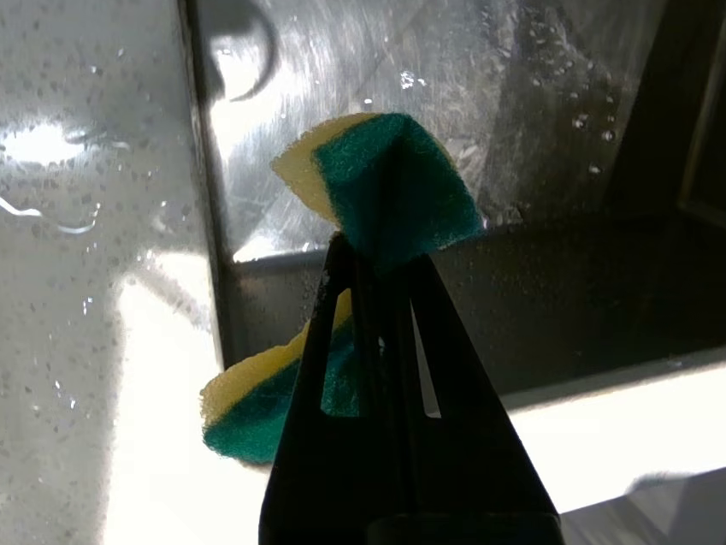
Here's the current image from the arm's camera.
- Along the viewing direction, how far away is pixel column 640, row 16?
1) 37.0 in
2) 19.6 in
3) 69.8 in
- 2)
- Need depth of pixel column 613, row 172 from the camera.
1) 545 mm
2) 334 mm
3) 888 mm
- 1)
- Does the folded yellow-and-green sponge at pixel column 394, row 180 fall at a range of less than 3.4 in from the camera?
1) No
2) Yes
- 1)
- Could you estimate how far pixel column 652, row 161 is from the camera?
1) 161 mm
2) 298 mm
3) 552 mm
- 3)
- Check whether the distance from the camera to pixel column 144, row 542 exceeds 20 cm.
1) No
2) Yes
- 2)
